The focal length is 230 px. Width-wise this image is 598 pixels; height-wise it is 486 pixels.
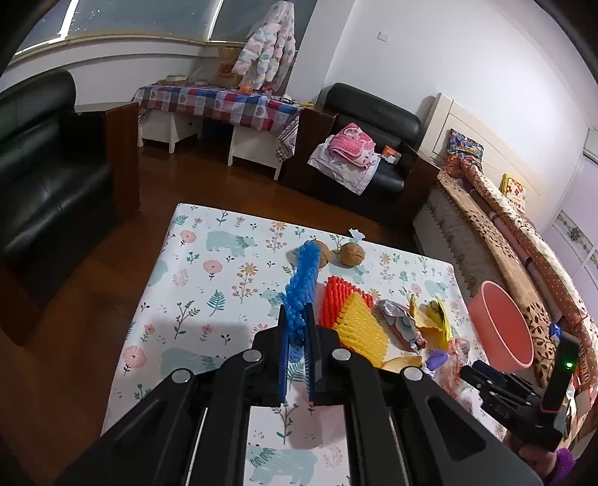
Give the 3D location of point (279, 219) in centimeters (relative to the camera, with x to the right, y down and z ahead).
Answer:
(-9.7, -18.5, 122.9)

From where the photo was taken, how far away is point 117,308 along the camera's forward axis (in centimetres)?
59.0

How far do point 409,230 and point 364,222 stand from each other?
0.346 m

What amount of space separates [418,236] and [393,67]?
1.433 metres

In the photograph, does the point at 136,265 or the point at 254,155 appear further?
the point at 254,155

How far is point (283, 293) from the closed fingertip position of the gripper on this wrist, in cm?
13.5

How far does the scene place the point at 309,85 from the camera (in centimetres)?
151.0

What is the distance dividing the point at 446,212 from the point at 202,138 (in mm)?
1989

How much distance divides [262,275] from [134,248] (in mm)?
823

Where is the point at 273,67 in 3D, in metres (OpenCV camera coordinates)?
(-0.169, -1.315, 1.231)

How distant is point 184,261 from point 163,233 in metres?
0.799

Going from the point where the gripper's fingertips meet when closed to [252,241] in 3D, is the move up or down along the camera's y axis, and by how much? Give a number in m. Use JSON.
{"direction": "up", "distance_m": 0.051}

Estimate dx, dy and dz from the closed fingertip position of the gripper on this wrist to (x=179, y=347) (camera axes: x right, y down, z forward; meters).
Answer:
(-0.108, 0.052, 0.050)

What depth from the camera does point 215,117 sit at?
4.054ft

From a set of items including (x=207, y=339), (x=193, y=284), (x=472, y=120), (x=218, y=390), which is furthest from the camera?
(x=472, y=120)

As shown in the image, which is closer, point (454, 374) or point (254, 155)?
point (454, 374)

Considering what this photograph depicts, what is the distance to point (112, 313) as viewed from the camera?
0.570m

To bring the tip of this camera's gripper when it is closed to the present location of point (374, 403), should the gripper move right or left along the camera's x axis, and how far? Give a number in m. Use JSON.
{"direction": "right", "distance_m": 0.022}

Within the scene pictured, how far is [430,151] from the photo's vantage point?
5.142 feet

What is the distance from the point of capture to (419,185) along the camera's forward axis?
1246 mm

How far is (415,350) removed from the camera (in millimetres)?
250

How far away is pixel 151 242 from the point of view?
842 millimetres

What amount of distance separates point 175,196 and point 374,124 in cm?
147.8

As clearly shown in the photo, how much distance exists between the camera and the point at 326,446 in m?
0.149

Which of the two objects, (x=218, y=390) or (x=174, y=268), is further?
(x=174, y=268)

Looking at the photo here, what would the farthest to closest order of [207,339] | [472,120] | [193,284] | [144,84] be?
1. [472,120]
2. [144,84]
3. [193,284]
4. [207,339]

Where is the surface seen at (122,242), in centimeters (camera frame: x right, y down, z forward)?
(-75.2, -5.0, 78.7)
